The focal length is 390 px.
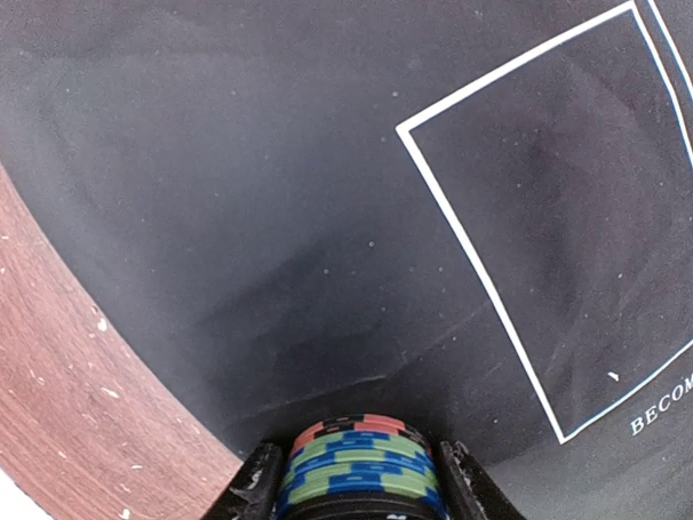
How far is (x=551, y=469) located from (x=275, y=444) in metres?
0.08

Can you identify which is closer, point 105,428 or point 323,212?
point 323,212

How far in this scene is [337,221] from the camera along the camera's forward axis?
0.240ft

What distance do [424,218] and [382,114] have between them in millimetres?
21

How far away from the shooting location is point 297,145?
0.227ft

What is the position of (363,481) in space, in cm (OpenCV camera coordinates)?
(0.3, 4.4, 6.8)

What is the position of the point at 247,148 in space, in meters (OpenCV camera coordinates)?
(-0.018, -0.021, 0.069)

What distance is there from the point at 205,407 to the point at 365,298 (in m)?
0.05

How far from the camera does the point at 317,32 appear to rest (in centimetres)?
6.3

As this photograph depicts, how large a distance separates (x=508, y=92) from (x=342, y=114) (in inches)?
1.30

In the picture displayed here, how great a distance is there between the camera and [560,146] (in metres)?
0.07

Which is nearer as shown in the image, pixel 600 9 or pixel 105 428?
pixel 600 9

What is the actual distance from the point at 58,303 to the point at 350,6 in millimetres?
99

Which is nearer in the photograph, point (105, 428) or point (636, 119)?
point (636, 119)

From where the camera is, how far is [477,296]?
78mm

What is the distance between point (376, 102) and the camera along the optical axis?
0.07 meters

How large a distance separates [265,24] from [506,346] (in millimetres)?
84

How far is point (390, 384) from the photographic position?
0.08m

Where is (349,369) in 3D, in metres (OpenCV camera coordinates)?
(0.001, 0.024, 0.082)

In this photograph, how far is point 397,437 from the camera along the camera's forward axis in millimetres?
80

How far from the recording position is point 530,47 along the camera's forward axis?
6.4 cm
